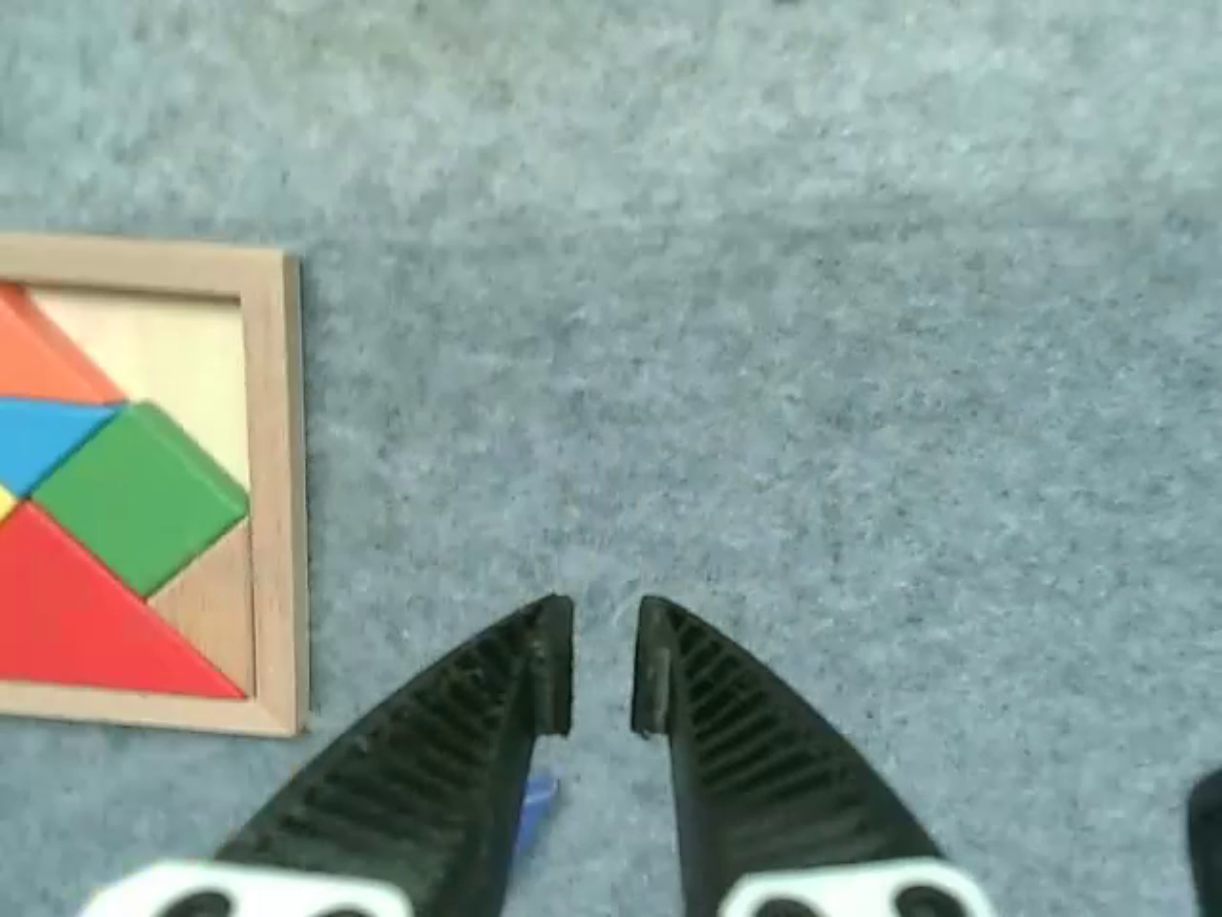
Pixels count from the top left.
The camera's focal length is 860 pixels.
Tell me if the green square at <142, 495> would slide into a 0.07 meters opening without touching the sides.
yep
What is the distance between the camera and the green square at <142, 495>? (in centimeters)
19.5 centimeters
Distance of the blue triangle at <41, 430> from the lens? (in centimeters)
19.3 centimeters
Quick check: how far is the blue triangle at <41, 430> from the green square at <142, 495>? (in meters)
0.026 meters
